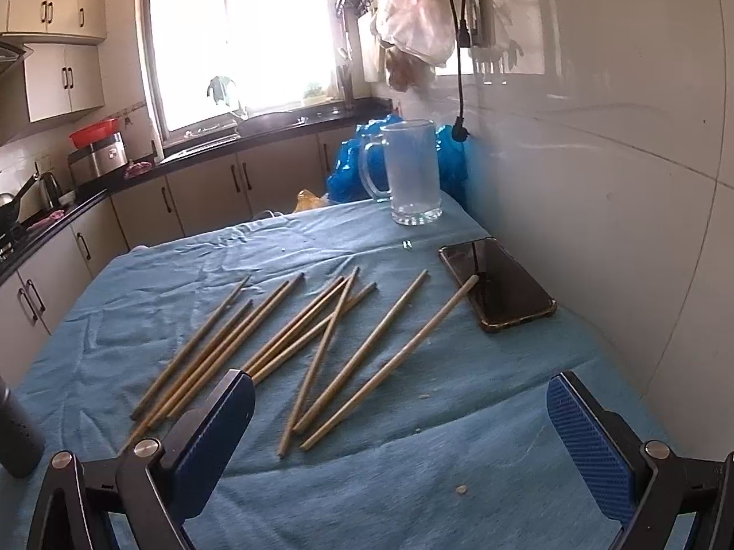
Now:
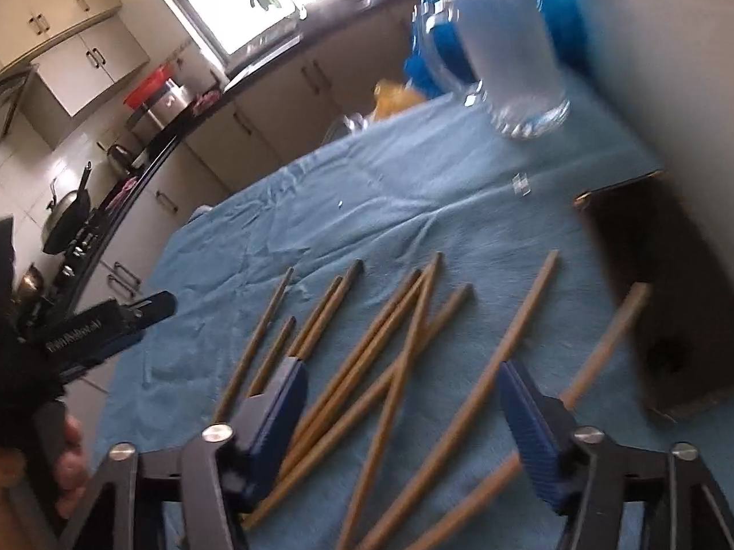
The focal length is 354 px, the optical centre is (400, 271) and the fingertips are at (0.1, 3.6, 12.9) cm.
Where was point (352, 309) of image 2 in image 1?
[296, 297]
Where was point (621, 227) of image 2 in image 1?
[465, 259]
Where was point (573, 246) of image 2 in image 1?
[436, 270]
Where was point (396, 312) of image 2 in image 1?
[328, 295]
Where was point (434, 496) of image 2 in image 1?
[359, 374]
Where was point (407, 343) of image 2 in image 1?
[338, 304]
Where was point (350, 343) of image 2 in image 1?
[295, 312]
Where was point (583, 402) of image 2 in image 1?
[443, 327]
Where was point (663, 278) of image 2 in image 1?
[488, 276]
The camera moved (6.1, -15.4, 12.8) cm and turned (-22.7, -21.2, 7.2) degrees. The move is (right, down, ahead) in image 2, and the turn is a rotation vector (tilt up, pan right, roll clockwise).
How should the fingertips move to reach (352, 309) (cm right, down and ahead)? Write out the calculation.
In image 1: (296, 297)
Lens distortion: small
Without the rotation = (296, 297) rotated by (22.7, 21.2, -7.2) degrees = (425, 158)
Parallax in y = 158 − 309 = -151 px
Pixels from centre = 158 − 271 = -113 px
Depth = (focal length × move down − pixels from centre × move ahead) ÷ parallax = (354 × (-15.4) − (-113) × 12.8) ÷ (-151) = (-5451.6 − (-1446.4)) ÷ (-151) = -4005.2 ÷ (-151) = 26.5 cm
Right of the camera = (x − centre x) × depth ÷ focal length = (352 − 400) × 26.5 ÷ 354 = -3.6 cm
Down from the camera = (y − centre y) × depth ÷ focal length = (309 − 271) × 26.5 ÷ 354 = 2.8 cm
Offset = (right, down, depth) − fingertips = (-3.6, 2.8, 26.5) − (0.1, 3.6, 12.9) = (-3.7, -0.8, 13.6) cm
Between the fingers? no
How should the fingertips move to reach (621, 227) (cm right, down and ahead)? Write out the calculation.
In image 1: (465, 259)
Lens distortion: noticeable, but triangulation still works here
Without the rotation = (465, 259) rotated by (22.7, 21.2, -7.2) degrees = (624, 71)
Parallax in y = 71 − 227 = -156 px
Pixels from centre = 71 − 271 = -200 px
Depth = (focal length × move down − pixels from centre × move ahead) ÷ parallax = (354 × (-15.4) − (-200) × 12.8) ÷ (-156) = (-5451.6 − (-2560)) ÷ (-156) = -2891.6 ÷ (-156) = 18.5 cm
Right of the camera ≈ 13.6 cm
Down from the camera ≈ -2.7 cm
Offset = (right, down, depth) − fingertips = (13.6, -2.7, 18.5) − (0.1, 3.6, 12.9) = (13.5, -6.3, 5.6) cm
Between the fingers? no
